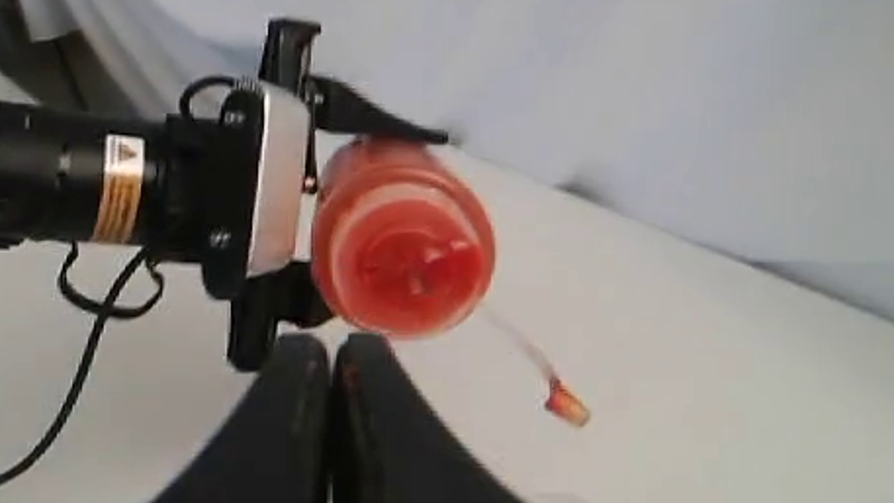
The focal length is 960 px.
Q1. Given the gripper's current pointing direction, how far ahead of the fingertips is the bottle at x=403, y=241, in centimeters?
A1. 21.0 centimetres

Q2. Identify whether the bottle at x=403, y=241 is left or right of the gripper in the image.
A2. Right

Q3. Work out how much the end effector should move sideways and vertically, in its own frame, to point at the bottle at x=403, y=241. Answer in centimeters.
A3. 3.2 centimetres right, then 6.4 centimetres down

